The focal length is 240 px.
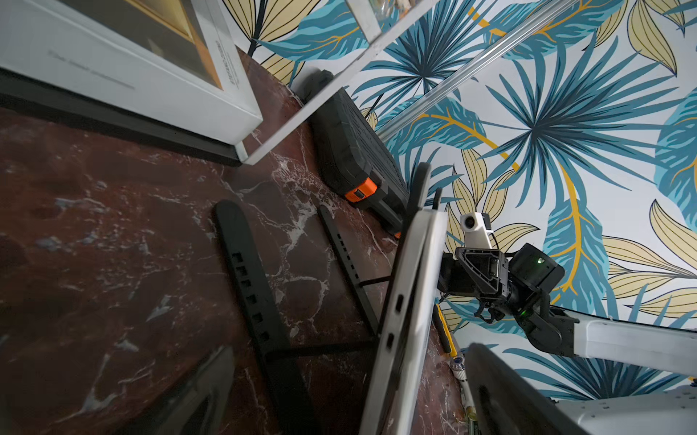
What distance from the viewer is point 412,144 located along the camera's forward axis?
0.865 metres

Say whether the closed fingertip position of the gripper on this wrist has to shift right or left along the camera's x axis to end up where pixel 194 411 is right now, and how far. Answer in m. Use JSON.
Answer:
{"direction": "left", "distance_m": 0.046}

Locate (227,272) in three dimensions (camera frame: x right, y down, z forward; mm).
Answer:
(-91, 40, 185)

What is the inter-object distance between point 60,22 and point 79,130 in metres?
0.054

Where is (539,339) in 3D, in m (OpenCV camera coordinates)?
(0.314, 0.188, 0.399)

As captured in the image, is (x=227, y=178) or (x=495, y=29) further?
(x=495, y=29)

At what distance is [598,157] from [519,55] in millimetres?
352

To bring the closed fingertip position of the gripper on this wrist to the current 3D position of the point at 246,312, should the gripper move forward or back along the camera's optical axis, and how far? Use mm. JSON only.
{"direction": "forward", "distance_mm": 84}

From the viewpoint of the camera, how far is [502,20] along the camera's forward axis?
67.0 cm

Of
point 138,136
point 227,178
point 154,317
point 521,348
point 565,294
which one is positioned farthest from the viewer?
point 521,348

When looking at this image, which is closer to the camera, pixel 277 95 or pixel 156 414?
pixel 156 414

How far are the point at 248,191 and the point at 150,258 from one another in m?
0.113

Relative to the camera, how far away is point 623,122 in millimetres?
623

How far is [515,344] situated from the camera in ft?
2.341

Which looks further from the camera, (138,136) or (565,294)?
(565,294)

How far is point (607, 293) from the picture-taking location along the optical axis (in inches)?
24.57

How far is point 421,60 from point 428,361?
692 mm

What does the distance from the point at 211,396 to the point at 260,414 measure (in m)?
0.099

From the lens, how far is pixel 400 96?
0.770m

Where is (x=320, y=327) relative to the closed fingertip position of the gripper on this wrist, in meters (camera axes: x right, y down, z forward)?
(-0.027, 0.054, 0.149)

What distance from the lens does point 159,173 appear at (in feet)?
0.577

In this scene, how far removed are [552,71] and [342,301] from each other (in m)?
0.862

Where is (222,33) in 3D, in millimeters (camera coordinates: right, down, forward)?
(-120, -164, 234)

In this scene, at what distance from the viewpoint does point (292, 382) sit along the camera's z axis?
0.600 feet

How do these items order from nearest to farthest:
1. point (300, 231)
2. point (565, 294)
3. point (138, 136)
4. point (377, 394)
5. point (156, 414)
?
1. point (156, 414)
2. point (377, 394)
3. point (138, 136)
4. point (300, 231)
5. point (565, 294)

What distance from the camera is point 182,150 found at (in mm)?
197

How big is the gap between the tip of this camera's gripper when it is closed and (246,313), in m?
0.113
